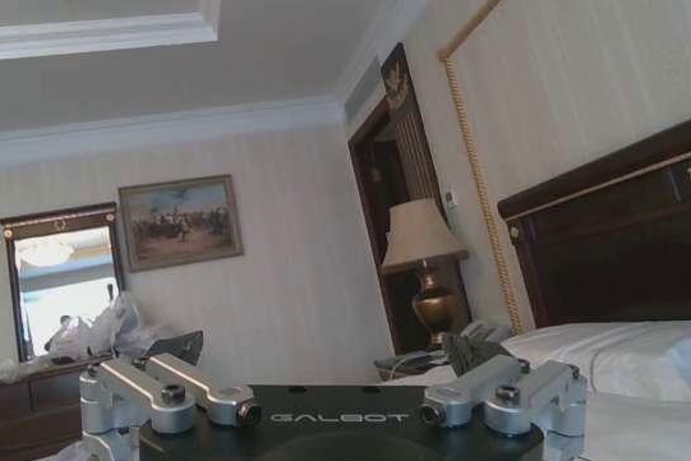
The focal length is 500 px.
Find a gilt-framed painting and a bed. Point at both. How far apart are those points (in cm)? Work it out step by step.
Gilt-framed painting: pixel (179, 220), depth ≈ 358.0 cm
Bed: pixel (648, 429), depth ≈ 67.0 cm
Offset across the image ≈ 135.9 cm
Depth offset = 358.0 - 67.0 = 291.0 cm
Distance = √(offset across the image² + depth offset²) = √(135.9² + 291.0²) = 321.2 cm
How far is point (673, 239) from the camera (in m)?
1.377
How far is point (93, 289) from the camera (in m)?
3.350
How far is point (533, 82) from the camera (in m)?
1.874
